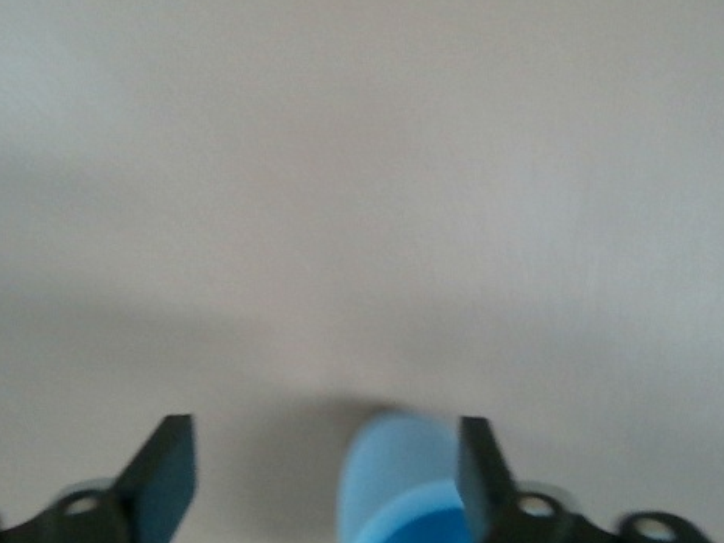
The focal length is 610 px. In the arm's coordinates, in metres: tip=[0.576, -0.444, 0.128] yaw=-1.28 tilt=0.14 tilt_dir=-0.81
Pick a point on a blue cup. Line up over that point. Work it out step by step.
Blue cup: at (400, 517)
Going straight down, the gripper lands at: (309, 362)
Gap right in the image ≈ 0.027 m
Gap up in the image ≈ -0.035 m
Image right, in the arm's axes = (cos(yaw), sin(yaw)) = (cos(-1.28), sin(-1.28)) = (0.287, -0.958)
Image up, in the arm's axes = (-sin(yaw), cos(yaw)) = (0.958, 0.287)
Move = gap right × image right + gap up × image up = 0.027 × (0.287, -0.958) + (-0.035) × (0.958, 0.287) = (-0.026, -0.036) m
New position = tip + move = (0.576, -0.444) + (-0.026, -0.036) = (0.550, -0.480) m
Distance to move = √((-0.026)² + (-0.036)²) = 0.044 m
Lined up already (within 0.02 m)? 0.044 ≥ 0.02, so no
